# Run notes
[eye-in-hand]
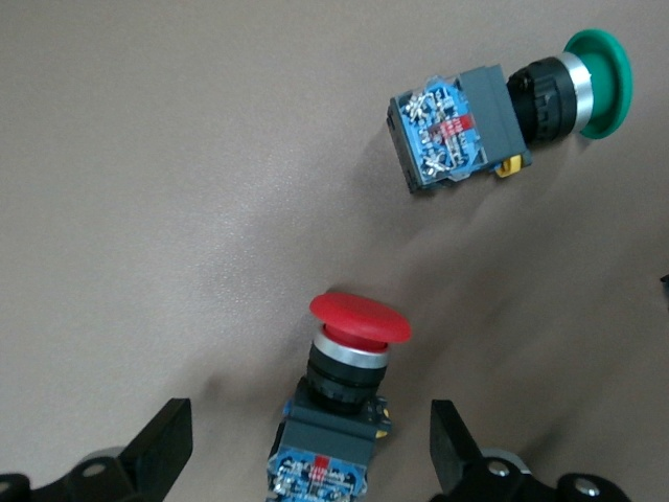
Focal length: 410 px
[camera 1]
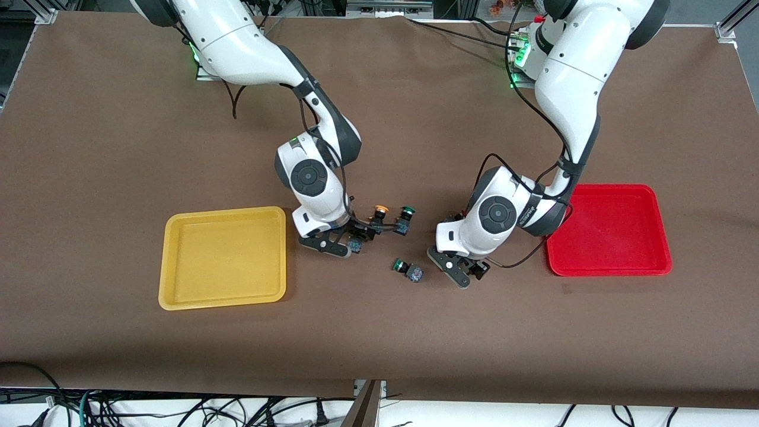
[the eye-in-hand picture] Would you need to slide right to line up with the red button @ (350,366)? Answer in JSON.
{"result": true}
